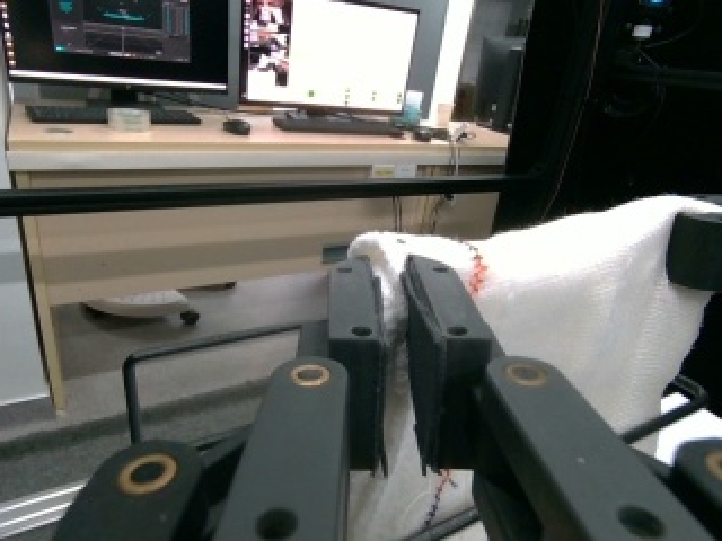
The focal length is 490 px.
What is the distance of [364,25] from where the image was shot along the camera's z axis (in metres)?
1.618

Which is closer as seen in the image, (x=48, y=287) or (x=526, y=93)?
(x=48, y=287)

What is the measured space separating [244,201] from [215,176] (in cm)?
30.0

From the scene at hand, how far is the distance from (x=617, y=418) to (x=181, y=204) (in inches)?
34.45

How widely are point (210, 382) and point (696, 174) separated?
58.00 inches

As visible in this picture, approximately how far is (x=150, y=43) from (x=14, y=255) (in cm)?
73.1

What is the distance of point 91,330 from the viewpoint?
1660 mm

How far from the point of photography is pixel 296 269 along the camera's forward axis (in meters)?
1.547

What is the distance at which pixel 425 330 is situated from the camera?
0.084m

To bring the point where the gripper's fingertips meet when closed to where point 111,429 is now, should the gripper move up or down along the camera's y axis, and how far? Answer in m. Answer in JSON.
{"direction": "down", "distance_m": 0.421}

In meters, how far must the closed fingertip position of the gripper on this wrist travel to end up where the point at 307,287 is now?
2.068

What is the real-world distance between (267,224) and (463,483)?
1345 mm

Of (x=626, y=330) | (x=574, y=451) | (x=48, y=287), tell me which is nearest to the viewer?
(x=574, y=451)

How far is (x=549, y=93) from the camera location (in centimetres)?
134.4

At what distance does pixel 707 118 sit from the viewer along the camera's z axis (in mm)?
1238

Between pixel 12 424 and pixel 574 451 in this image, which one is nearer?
pixel 574 451

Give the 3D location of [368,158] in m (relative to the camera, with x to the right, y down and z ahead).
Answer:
(0.022, -0.333, 1.465)

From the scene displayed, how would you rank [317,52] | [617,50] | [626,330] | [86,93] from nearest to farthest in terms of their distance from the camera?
[626,330]
[617,50]
[86,93]
[317,52]

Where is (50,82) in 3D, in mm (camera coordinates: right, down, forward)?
(-864, -525, 1315)

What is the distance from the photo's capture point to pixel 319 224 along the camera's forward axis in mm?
1521

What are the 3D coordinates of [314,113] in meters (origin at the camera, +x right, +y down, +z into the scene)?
(-0.162, -0.542, 1.686)

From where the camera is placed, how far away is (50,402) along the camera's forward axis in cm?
126.3

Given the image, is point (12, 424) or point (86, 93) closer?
point (12, 424)

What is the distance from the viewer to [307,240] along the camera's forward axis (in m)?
1.522

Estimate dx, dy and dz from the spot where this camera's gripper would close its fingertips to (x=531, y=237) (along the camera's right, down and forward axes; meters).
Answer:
(0.046, -0.017, 0.035)

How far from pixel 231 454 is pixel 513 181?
1407 millimetres

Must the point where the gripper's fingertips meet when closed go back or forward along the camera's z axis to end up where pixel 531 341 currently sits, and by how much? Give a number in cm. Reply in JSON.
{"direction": "forward", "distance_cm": 3.4}
